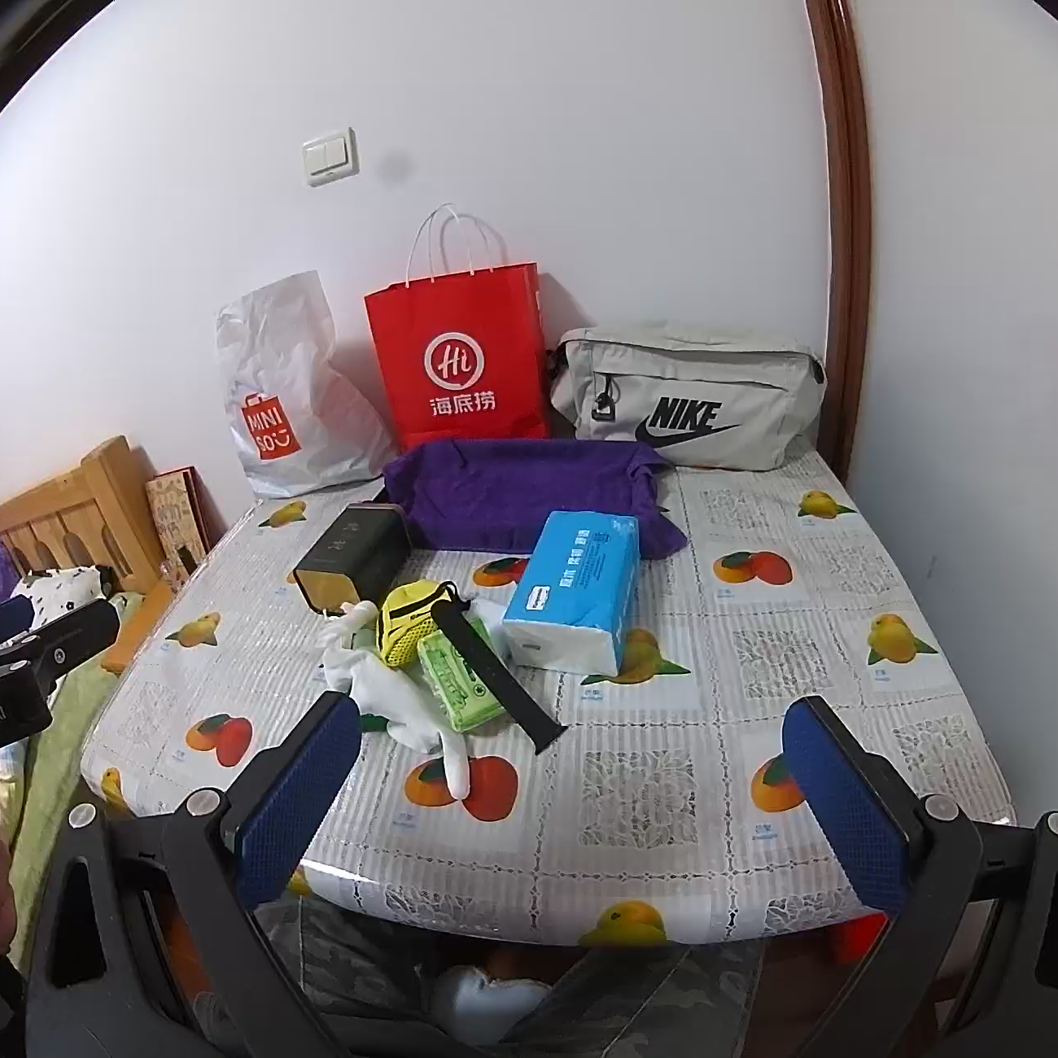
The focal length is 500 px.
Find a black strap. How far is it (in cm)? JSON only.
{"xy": [500, 678], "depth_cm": 36.3}
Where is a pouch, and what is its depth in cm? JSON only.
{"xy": [406, 623], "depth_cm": 38.3}
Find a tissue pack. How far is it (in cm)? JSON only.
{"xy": [575, 588], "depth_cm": 40.2}
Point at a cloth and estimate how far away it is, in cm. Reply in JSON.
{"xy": [531, 491], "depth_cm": 64.4}
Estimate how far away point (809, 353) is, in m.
0.600
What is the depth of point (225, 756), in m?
0.339
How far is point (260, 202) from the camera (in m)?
0.564
